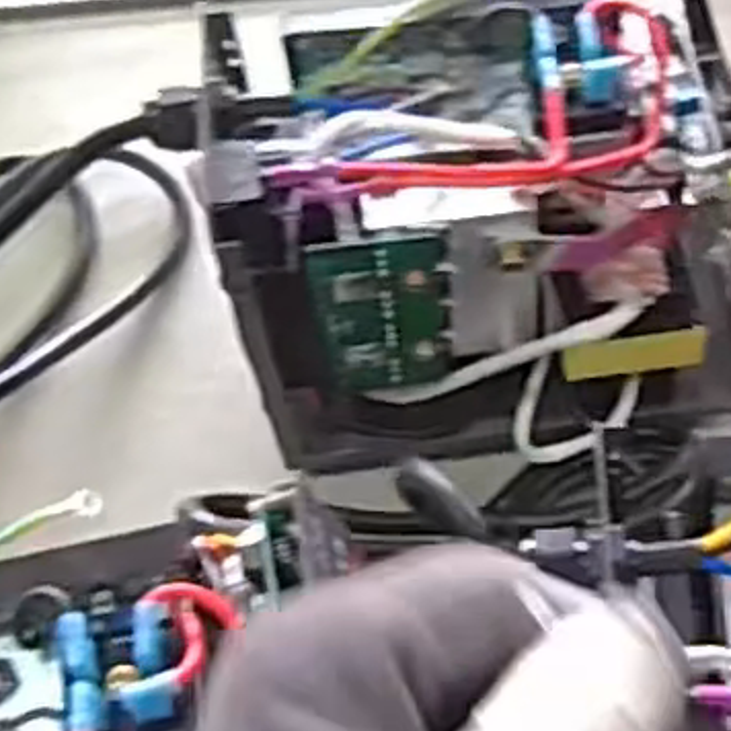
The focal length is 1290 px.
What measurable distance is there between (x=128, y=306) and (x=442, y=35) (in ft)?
0.735

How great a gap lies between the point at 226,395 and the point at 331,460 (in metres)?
0.065

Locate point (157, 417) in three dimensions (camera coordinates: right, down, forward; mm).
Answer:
(-94, 24, 591)

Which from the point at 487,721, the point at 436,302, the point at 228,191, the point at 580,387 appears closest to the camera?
the point at 487,721

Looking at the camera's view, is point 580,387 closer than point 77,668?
No

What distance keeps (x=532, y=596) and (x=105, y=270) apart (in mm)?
446

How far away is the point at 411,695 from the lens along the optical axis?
22.9 cm

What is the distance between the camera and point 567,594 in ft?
0.801

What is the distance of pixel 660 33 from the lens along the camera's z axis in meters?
0.482

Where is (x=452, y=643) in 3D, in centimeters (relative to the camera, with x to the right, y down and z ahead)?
(1.6, 5.1, 23.5)

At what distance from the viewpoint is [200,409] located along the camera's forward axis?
23.36 inches

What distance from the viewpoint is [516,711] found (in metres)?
0.227

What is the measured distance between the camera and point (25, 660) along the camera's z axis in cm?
38.1

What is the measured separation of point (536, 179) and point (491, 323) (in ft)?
0.400

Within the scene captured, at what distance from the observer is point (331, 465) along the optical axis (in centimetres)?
56.6

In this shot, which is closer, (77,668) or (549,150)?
(77,668)

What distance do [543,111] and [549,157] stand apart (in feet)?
0.073

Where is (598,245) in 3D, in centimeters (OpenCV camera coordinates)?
(9.0, -4.6, 49.6)

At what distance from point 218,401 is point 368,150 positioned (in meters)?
0.172

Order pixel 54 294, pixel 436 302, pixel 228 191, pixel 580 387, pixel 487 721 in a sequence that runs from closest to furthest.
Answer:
1. pixel 487 721
2. pixel 228 191
3. pixel 436 302
4. pixel 580 387
5. pixel 54 294

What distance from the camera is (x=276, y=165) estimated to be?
0.456m

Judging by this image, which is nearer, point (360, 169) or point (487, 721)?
point (487, 721)

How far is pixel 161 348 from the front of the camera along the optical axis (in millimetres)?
618
